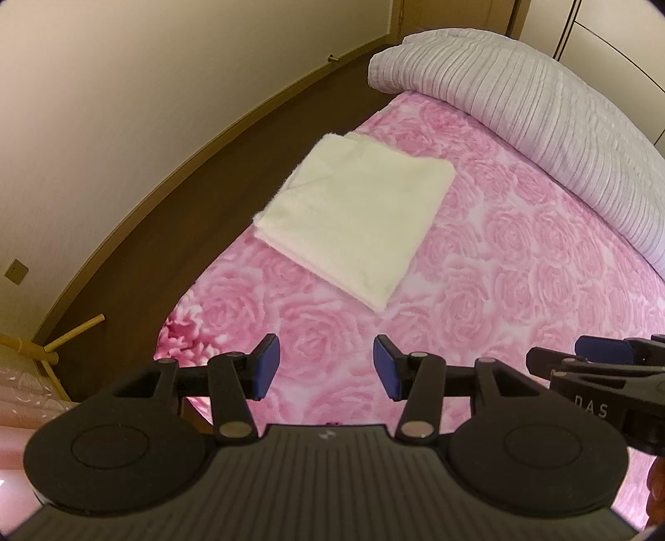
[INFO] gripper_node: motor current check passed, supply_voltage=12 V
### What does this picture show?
It shows a bedroom seen from above a black gripper, with a folded cream cloth resting on a pink floral bed.

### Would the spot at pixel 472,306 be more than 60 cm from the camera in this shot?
nope

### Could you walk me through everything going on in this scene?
A folded cream cloth lies on a bed covered with a pink rose-patterned sheet, and a pale striped cover is bunched up along one side. Black gripper parts fill the foreground, with part of another device marked DAS at the right. Around the bed are a dark floor, a plain pale wall and some yellow rods at the left.

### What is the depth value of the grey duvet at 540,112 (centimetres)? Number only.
52.7

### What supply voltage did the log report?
12 V

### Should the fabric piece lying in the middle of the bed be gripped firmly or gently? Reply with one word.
Gently

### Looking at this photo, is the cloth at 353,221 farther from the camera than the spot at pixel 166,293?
nope

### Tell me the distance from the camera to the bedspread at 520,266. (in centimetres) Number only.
49.3

